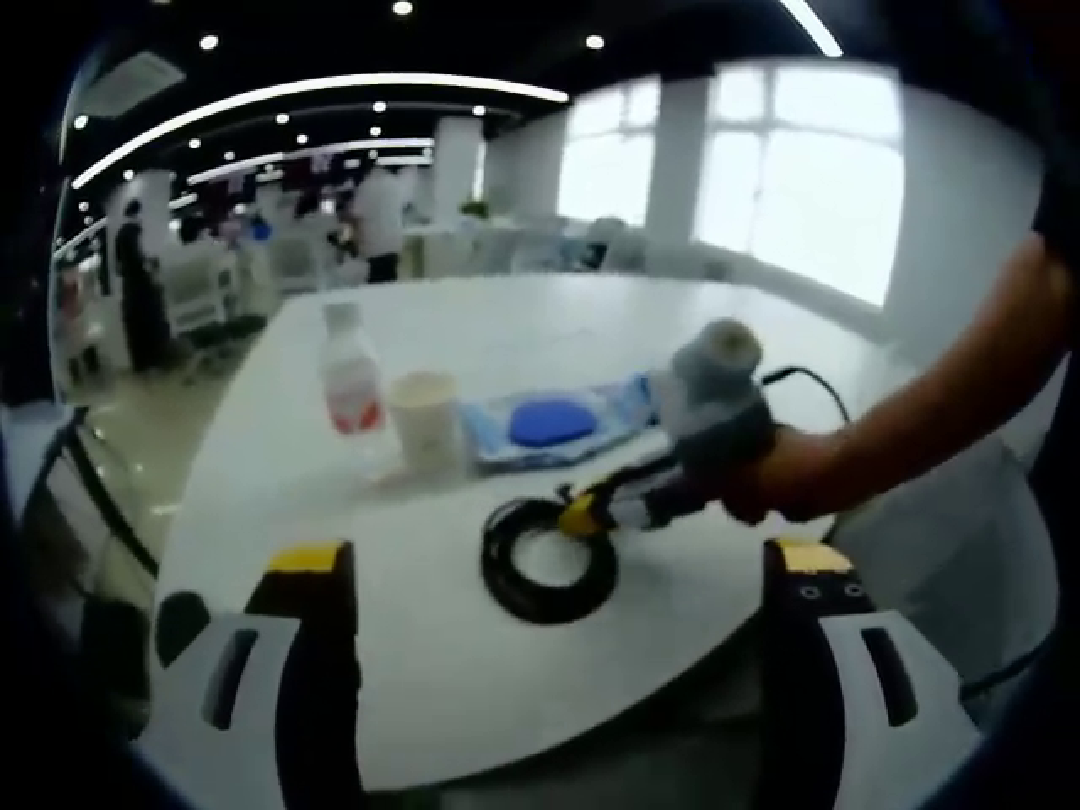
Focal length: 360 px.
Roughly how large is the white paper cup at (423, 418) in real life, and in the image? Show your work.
True size ≈ 9.5 cm
Edge pixels: (420, 371), (427, 469)
Apparent size = √((427 - 420)² + (469 - 371)²) = 98 px
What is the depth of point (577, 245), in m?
2.89
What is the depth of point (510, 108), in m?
4.21
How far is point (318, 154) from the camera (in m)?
1.99
